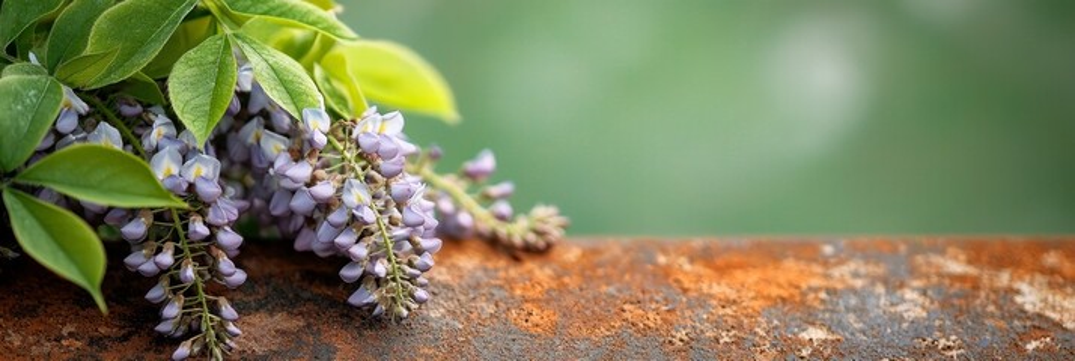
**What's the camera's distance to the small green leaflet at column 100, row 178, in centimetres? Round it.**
Close to 68 cm.

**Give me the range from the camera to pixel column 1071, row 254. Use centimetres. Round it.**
Approximately 93 cm.

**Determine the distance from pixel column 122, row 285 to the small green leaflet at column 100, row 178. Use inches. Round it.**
Roughly 5 in.

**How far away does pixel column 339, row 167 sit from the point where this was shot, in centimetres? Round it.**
Approximately 77 cm.

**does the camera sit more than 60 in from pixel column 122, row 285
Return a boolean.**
false

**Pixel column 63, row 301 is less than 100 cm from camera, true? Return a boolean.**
true

